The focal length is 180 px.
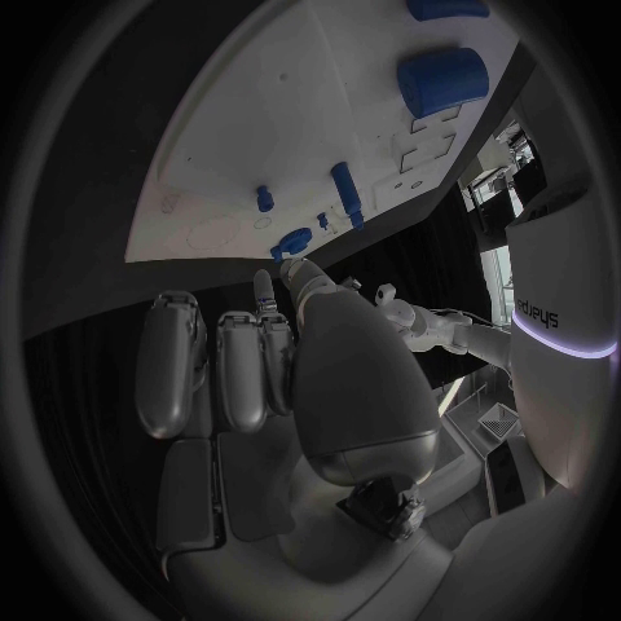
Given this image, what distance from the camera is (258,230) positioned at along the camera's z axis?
220 millimetres

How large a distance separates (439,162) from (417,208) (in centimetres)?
28.8

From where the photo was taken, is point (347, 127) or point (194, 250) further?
point (194, 250)

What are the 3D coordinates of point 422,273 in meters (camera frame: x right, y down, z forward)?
(0.930, -0.223, 1.222)

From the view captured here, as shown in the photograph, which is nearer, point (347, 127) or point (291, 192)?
point (347, 127)

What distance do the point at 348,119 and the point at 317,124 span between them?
0.074 ft

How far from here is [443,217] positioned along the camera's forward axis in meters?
1.156

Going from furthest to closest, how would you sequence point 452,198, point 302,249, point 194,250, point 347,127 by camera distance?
point 452,198 > point 302,249 > point 194,250 > point 347,127

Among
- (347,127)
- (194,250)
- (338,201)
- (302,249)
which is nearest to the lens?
(347,127)

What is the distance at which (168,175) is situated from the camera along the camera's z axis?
0.069 metres

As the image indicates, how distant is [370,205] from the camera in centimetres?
28.0

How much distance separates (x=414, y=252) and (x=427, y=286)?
0.243 m

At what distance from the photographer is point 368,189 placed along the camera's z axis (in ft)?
0.741

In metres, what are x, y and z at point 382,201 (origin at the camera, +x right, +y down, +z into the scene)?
(0.137, -0.157, 0.279)

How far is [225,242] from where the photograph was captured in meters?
0.205

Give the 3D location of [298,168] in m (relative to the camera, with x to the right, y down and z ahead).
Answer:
(-0.007, -0.089, 0.122)

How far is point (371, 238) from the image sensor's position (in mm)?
589

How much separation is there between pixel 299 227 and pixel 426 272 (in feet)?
4.556

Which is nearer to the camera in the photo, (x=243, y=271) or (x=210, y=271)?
(x=210, y=271)

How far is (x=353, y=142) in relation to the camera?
0.370 feet

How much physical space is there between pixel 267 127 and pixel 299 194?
0.268ft

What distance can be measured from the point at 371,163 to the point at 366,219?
19.5 centimetres

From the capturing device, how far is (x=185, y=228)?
138 mm
